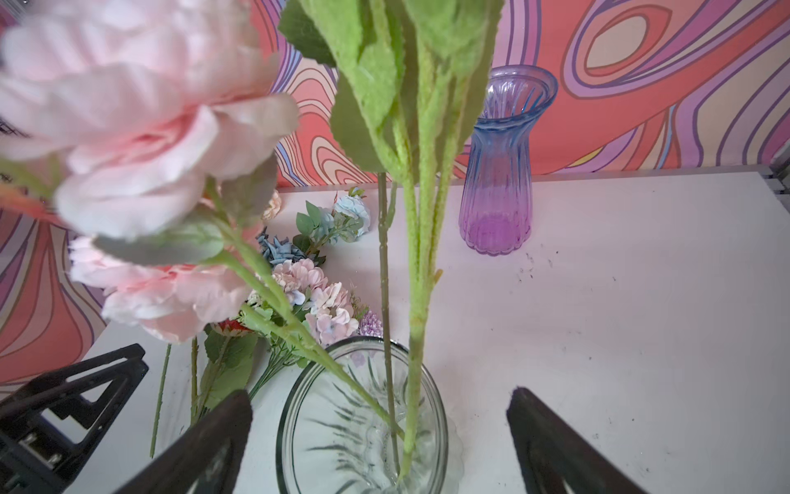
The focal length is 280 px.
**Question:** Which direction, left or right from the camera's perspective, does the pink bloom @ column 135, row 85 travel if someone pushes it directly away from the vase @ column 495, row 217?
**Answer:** left

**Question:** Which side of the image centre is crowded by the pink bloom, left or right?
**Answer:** left

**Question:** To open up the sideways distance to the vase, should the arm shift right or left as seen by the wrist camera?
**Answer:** left

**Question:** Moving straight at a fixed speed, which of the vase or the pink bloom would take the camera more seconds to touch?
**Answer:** the vase

